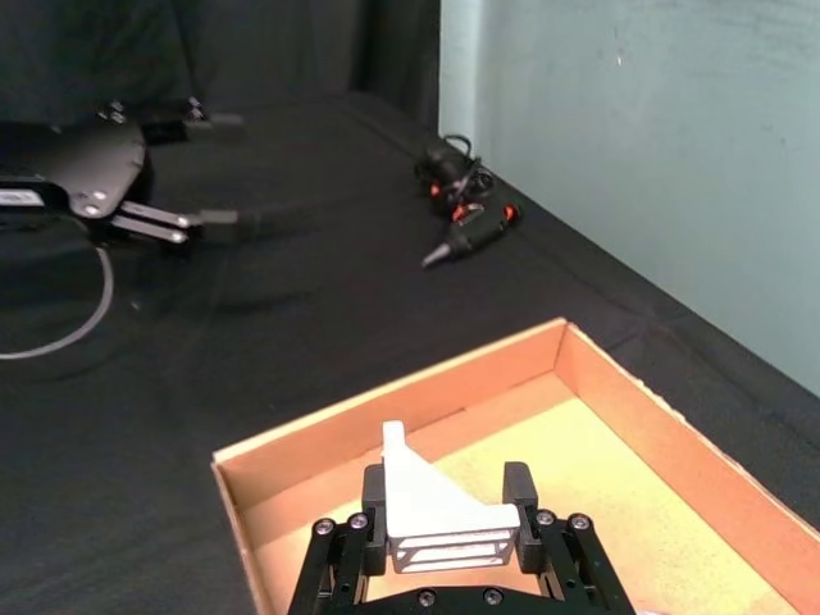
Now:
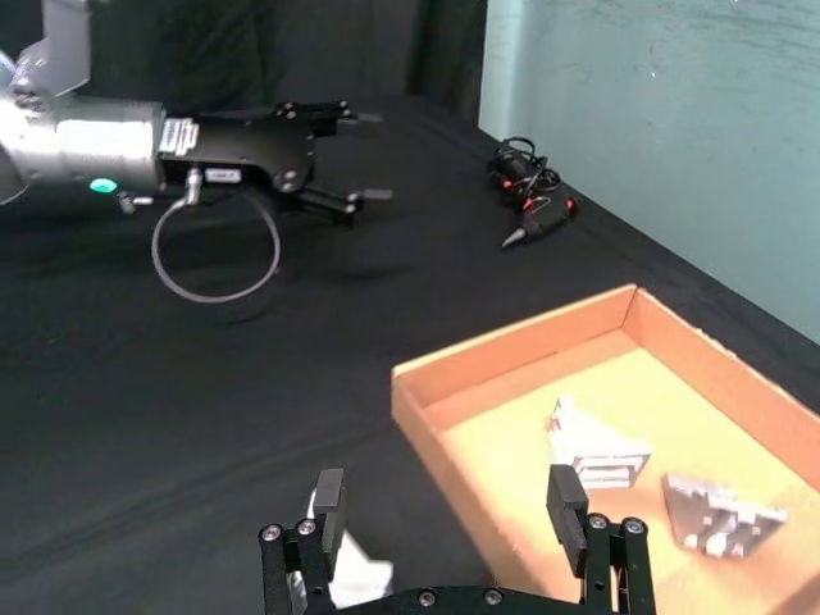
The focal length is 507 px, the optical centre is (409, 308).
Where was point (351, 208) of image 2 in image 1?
[181, 236]
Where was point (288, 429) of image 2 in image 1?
[85, 534]
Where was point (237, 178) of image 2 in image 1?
[36, 201]
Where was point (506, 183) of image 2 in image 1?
[434, 190]
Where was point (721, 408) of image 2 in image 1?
[673, 483]
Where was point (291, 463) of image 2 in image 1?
[71, 589]
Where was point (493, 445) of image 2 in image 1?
hidden
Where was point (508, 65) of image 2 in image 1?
[469, 58]
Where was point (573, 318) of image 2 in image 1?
[481, 366]
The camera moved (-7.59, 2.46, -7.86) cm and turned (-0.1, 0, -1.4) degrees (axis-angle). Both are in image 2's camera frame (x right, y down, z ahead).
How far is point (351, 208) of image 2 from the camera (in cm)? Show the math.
Match in image 1: (181, 236)
Lens distortion: small
Corrected for the turn = (181, 236) rotated by (0.1, 0, 1.4) degrees = (183, 230)
Shift in x = 183 - 351 = -168 px
Pixels from centre = 183 - 409 = -226 px
Depth = (focal length * move right - pixels from centre * move ahead) / shift = (507 * (-7.59) - (-226) * (-7.86)) / (-168) = (-3848.13 - 1776.36) / (-168) = -5624.49 / (-168) = 33.5 cm
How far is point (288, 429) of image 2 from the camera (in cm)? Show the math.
Match in image 1: (85, 534)
Lens distortion: small
Corrected for the turn = (85, 534) rotated by (0.1, 0, 1.4) degrees = (80, 525)
Shift in x = 80 - 288 = -208 px
Pixels from centre = 80 - 409 = -329 px
Depth = (focal length * move right - pixels from centre * move ahead) / shift = (507 * (-7.59) - (-329) * (-7.86)) / (-208) = (-3848.13 - 2585.94) / (-208) = -6434.07 / (-208) = 30.9 cm
